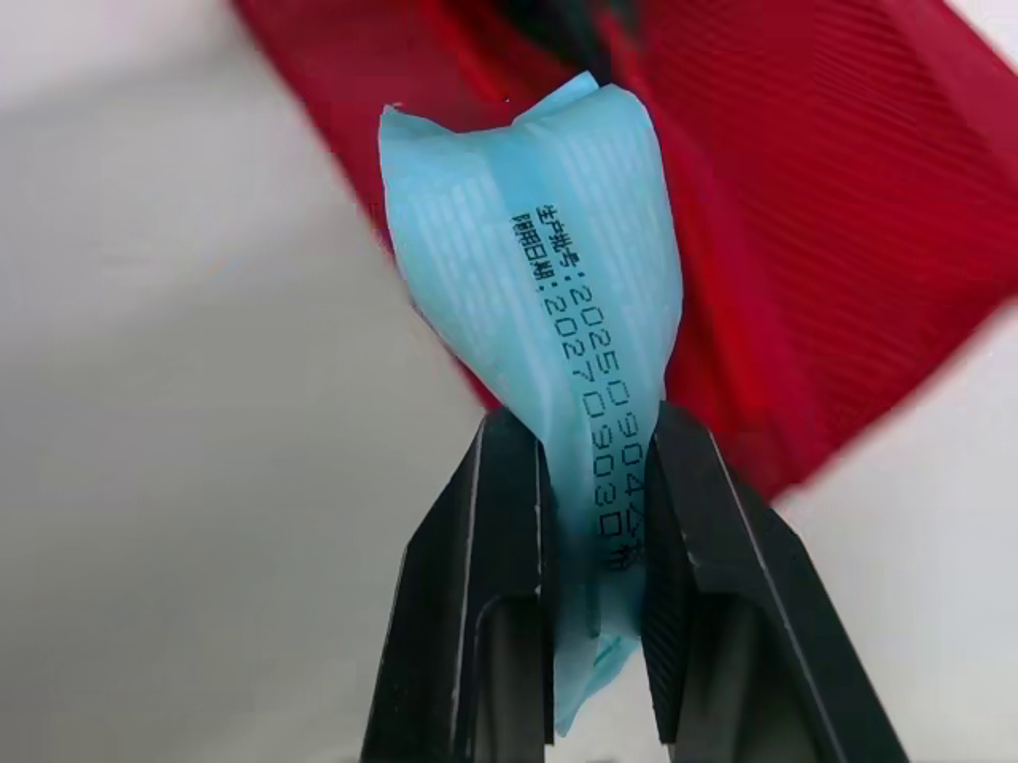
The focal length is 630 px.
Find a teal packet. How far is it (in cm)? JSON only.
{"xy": [532, 229], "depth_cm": 8.0}
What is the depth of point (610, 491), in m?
0.074
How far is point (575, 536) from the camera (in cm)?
7.4
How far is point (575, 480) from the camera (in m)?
0.073
